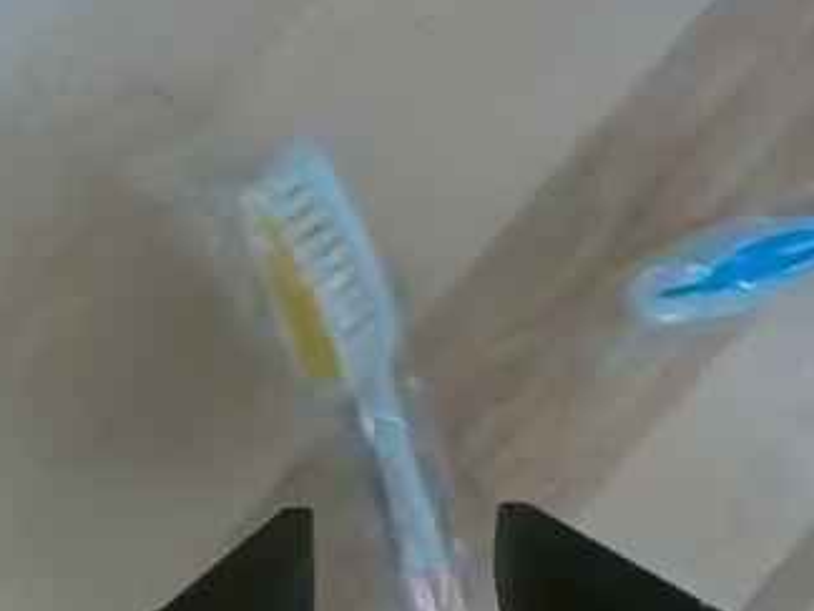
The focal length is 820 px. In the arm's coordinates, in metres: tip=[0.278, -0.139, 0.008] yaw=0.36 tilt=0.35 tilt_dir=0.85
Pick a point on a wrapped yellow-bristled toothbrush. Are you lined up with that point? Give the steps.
Wrapped yellow-bristled toothbrush: pixel (335, 340)
Going straight down, the gripper lands at: (364, 492)
Offset right in the image: about -0.007 m
Offset up in the image: about 0.025 m
Image right, in the arm's axes = (cos(yaw), sin(yaw)) = (cos(0.36), sin(0.36)) = (0.936, 0.352)
Image up, in the arm's axes = (-sin(yaw), cos(yaw)) = (-0.352, 0.936)
Move = offset right * image right + offset up * image up = -0.007 * (0.936, 0.352) + 0.025 * (-0.352, 0.936) = (-0.015, 0.021) m
New position = tip + move = (0.278, -0.139) + (-0.015, 0.021) = (0.263, -0.118) m
Length of the move = sqrt((-0.015)^2 + 0.021^2) = 0.026 m
Lined up (within 0.02 m)? 0.026 >= 0.02, so no
